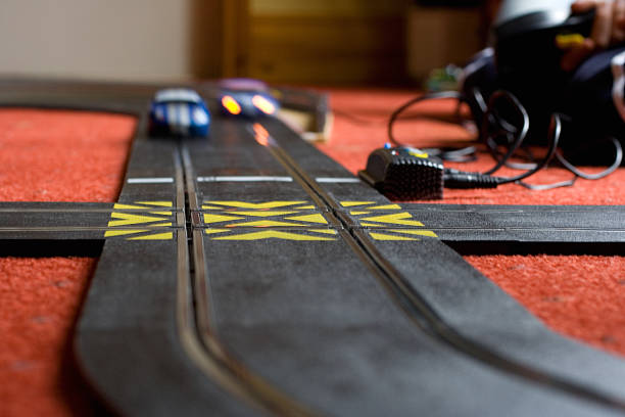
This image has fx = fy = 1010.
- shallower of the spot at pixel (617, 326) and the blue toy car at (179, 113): spot at pixel (617, 326)
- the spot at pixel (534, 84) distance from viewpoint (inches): 41
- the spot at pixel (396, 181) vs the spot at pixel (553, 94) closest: spot at pixel (396, 181)
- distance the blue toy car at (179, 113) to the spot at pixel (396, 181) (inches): 12
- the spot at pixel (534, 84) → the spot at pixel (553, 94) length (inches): 1
